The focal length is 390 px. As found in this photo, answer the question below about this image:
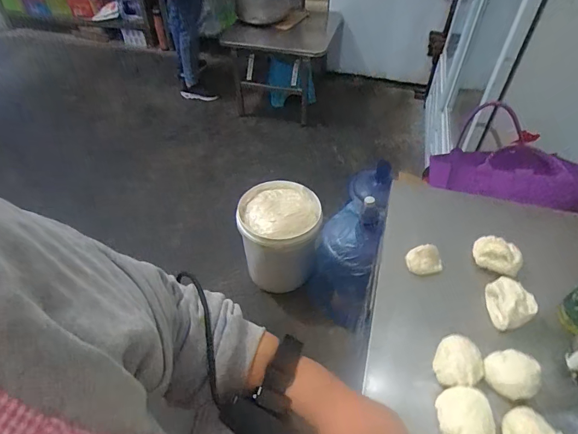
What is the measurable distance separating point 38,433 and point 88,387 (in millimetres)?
26

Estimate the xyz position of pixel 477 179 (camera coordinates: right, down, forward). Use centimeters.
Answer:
(43.8, -8.8, 92.3)

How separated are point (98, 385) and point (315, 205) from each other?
1293 millimetres

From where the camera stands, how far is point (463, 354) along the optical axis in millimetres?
555

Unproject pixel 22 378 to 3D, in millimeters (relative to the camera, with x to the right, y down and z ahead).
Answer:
(-113, 68, 164)

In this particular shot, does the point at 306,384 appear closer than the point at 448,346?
Yes

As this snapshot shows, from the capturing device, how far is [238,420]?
34.6cm

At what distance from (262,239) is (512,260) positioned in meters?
0.835

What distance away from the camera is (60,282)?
0.681ft

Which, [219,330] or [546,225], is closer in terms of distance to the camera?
[219,330]

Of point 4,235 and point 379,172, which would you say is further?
point 379,172

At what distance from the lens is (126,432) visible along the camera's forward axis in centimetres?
21.3

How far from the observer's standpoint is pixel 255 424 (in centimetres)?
34.6

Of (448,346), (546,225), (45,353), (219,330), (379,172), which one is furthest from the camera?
(379,172)

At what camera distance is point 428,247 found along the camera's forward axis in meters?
0.702

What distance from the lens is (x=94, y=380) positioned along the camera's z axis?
187mm

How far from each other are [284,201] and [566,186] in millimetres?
882

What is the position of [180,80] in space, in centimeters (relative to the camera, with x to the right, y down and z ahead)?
(-71.6, -89.7, 255.2)

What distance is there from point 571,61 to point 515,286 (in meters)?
0.803

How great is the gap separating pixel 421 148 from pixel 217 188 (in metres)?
1.392

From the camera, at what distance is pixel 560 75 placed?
111.6 centimetres

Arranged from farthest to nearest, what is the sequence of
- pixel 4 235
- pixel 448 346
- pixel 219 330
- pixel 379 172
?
1. pixel 379 172
2. pixel 448 346
3. pixel 219 330
4. pixel 4 235

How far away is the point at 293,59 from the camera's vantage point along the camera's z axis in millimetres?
2279
